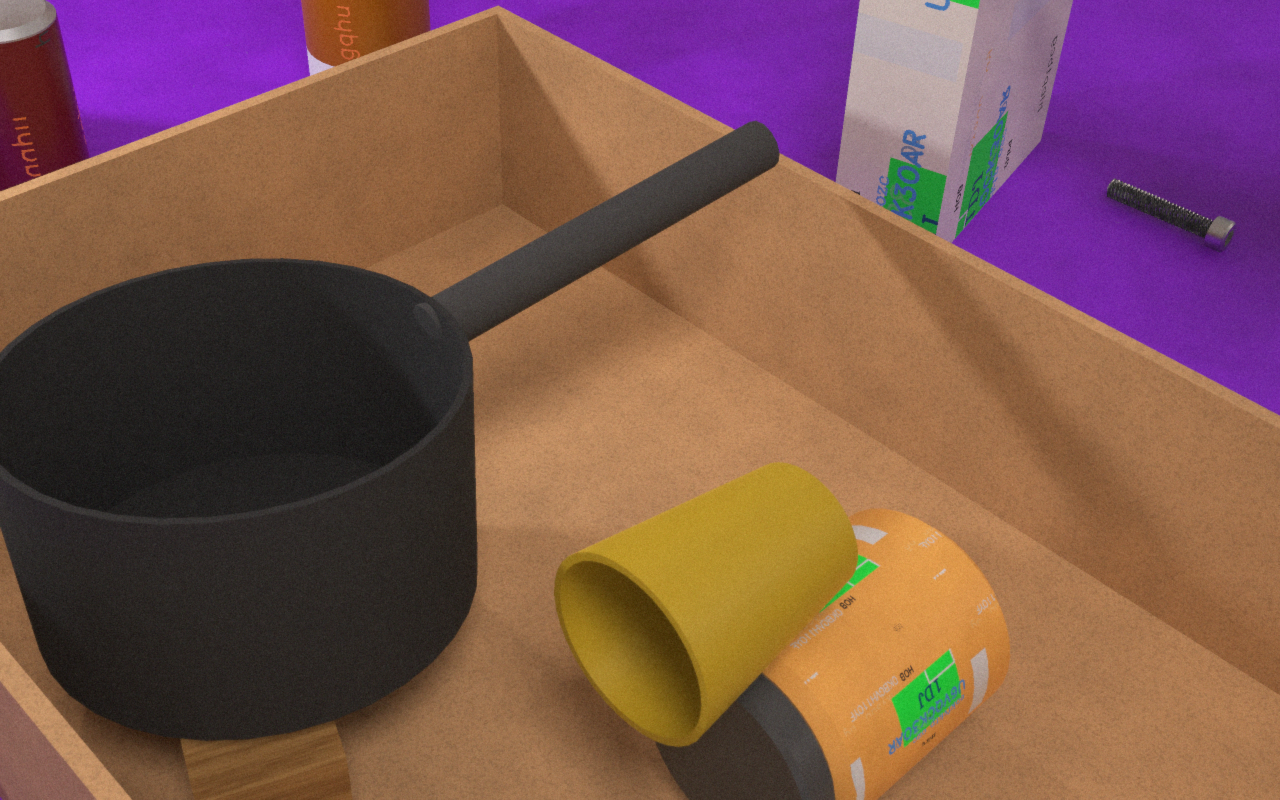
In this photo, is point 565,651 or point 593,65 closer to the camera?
point 565,651

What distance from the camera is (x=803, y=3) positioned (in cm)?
108.7

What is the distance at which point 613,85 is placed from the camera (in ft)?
2.455

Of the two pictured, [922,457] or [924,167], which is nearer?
[922,457]

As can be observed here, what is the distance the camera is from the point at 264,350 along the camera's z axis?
62.0 centimetres

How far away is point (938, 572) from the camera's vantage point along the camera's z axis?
541 mm

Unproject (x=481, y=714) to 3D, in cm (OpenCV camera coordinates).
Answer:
(-6.2, 12.2, 58.9)

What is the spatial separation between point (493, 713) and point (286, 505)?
0.160 meters

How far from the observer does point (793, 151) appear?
0.929 metres

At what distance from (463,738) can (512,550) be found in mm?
101

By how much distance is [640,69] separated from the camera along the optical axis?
39.50 inches

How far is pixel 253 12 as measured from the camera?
1.049 m

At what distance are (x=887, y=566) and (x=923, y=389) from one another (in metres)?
0.162

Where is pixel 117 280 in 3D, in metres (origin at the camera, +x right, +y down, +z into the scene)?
(-0.243, -0.055, 0.705)

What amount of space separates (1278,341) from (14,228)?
24.49 inches

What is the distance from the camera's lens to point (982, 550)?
66.7 cm

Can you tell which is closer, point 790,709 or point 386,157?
point 790,709
